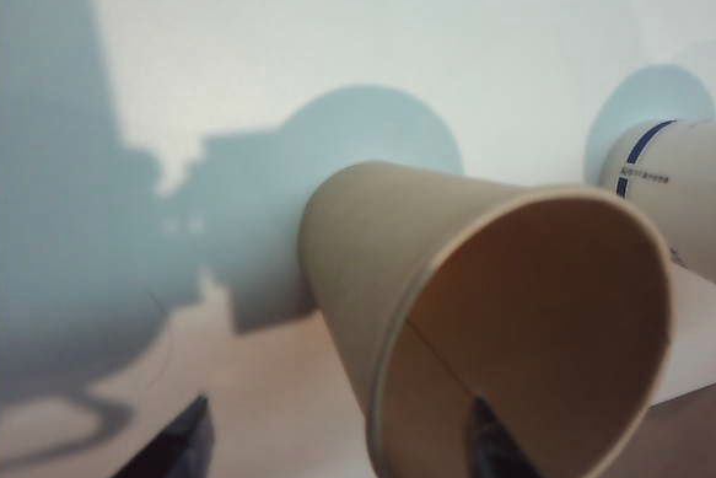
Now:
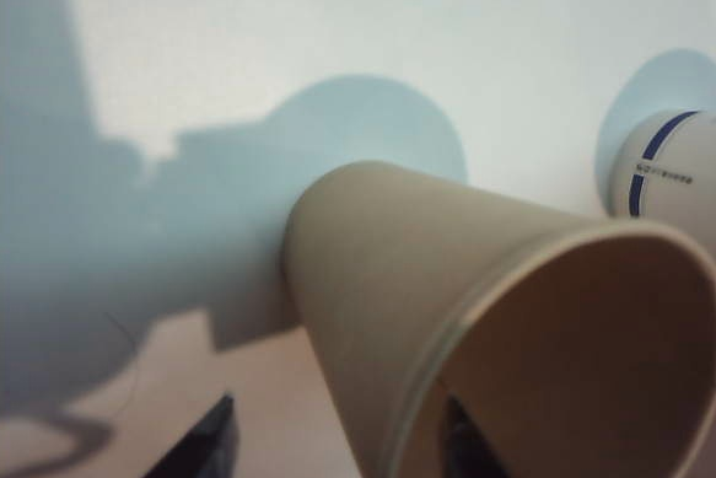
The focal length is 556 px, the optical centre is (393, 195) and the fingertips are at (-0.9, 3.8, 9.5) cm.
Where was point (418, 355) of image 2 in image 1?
[393, 298]
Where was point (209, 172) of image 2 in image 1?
[231, 172]
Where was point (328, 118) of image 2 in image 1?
[336, 124]
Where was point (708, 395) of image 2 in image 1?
[663, 348]
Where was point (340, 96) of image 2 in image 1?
[347, 105]
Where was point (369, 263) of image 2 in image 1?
[366, 234]
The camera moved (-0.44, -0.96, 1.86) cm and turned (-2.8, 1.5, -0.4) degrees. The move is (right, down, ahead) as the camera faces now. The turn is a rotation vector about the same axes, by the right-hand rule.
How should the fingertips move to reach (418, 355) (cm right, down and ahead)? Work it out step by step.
Same point in image 1: (393, 298)
Lens distortion: small
Corrected for the turn = (393, 298) rotated by (2.8, -1.5, 0.4) degrees = (378, 270)
Parallax in y = 270 - 355 = -85 px
Pixels from centre = 270 - 195 = 75 px
Depth = (focal length * move down - pixels from centre * move ahead) / parallax = (556 * (-0.96) - 75 * 1.86) / (-85) = (-533.76 - 139.5) / (-85) = -673.26 / (-85) = 7.9 cm
Right of the camera = (x - centre x) * depth / focal length = (418 - 393) * 7.9 / 556 = 0.4 cm
Down from the camera = (y - centre y) * depth / focal length = (355 - 195) * 7.9 / 556 = 2.3 cm
From the fingertips = (right, down, depth) - fingertips = (0.4, 2.3, 7.9) - (-0.9, 3.8, 9.5) = (1.3, -1.5, -1.6) cm
Between the fingers? no
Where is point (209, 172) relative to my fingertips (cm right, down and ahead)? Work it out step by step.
Same point in image 1: (231, 172)
Lens distortion: small
Corrected for the turn = (231, 172) rotated by (2.8, -1.5, 0.4) degrees = (215, 143)
Parallax in y = 143 - 172 = -29 px
Pixels from centre = 143 - 195 = -52 px
Depth = (focal length * move down - pixels from centre * move ahead) / parallax = (556 * (-0.96) - (-52) * 1.86) / (-29) = (-533.76 - (-96.72)) / (-29) = -437.04 / (-29) = 15.1 cm
Right of the camera = (x - centre x) * depth / focal length = (209 - 393) * 15.1 / 556 = -5.0 cm
Down from the camera = (y - centre y) * depth / focal length = (172 - 195) * 15.1 / 556 = -0.6 cm
From the fingertips = (right, down, depth) - fingertips = (-5.0, -0.6, 15.1) - (-0.9, 3.8, 9.5) = (-4.1, -4.4, 5.6) cm
Between the fingers? no
